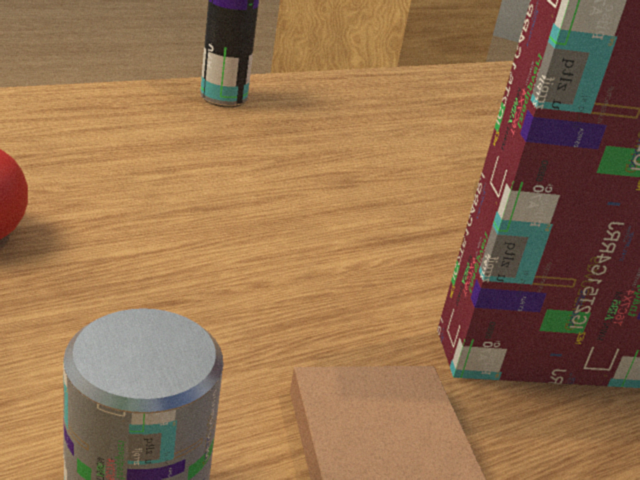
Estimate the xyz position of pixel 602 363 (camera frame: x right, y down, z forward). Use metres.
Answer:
(0.200, 0.087, 0.597)

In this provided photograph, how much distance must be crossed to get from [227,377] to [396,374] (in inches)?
4.36

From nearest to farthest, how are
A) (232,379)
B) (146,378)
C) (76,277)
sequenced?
(146,378)
(232,379)
(76,277)

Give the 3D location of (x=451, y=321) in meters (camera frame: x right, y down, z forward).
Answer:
(0.094, 0.058, 0.605)

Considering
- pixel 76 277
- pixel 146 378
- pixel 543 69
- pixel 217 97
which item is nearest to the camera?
pixel 146 378

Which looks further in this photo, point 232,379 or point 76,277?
point 76,277

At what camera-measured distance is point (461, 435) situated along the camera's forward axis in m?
0.511

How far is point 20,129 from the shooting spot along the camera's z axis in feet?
2.665

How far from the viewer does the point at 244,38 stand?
0.894 m

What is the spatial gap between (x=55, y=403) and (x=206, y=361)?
16.2cm

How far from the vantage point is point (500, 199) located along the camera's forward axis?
0.530m

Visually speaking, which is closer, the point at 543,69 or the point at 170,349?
the point at 170,349

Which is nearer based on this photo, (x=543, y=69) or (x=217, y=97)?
(x=543, y=69)

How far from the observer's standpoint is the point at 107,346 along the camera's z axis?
397 millimetres

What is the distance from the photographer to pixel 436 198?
0.824 meters

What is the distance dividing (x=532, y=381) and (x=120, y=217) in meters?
0.354

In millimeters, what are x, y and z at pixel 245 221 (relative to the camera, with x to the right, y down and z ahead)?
(-64, -16, 730)

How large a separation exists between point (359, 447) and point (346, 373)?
0.065 m

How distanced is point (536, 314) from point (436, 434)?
4.62 inches

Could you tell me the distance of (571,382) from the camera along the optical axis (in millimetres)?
604

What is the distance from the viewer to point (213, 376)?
0.393m

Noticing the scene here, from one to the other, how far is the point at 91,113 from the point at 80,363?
0.533 m

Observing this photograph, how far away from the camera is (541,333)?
1.894 ft
